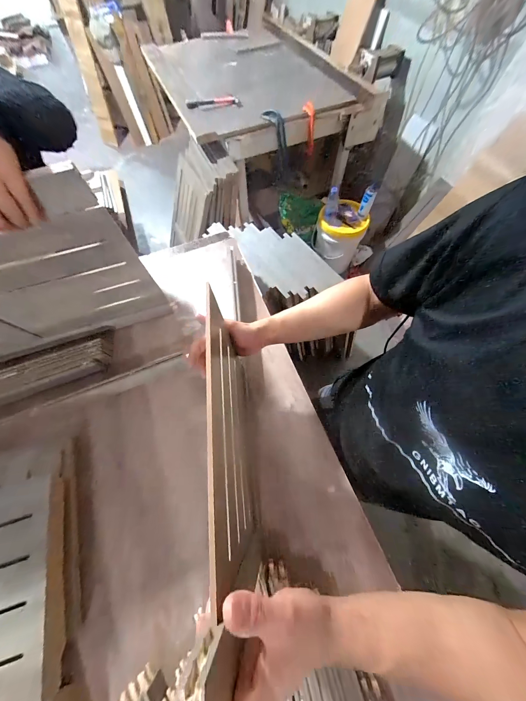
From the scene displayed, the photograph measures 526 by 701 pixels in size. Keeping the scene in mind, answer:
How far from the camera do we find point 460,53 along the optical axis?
1024 millimetres

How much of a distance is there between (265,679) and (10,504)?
1.700 ft

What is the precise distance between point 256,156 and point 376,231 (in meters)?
0.957

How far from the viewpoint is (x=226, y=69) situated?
4.952 feet

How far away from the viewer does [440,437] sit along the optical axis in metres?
0.256

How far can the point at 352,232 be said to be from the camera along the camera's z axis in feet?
4.964

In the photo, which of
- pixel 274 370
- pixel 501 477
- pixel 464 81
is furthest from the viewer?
pixel 464 81

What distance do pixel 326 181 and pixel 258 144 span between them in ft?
2.161

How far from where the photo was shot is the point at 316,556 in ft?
1.515

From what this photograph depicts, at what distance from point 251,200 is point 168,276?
1.118 metres

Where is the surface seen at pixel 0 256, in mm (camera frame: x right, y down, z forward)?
(-400, -143, 386)

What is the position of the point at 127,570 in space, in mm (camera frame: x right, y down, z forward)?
(-247, 401, 460)

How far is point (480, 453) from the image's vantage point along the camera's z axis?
0.764ft

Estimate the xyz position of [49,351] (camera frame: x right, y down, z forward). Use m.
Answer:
(-0.502, 0.003, 0.597)

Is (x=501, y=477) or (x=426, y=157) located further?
(x=426, y=157)

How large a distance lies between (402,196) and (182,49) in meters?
1.570

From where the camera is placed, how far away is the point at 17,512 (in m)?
0.437

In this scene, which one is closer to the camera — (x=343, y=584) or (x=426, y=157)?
(x=343, y=584)

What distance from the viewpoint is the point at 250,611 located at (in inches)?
7.23

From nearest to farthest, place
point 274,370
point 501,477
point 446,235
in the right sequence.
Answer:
point 501,477, point 446,235, point 274,370

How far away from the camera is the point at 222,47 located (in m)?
1.426

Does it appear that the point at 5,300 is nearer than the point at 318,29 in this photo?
Yes

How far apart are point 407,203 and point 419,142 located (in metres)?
0.321
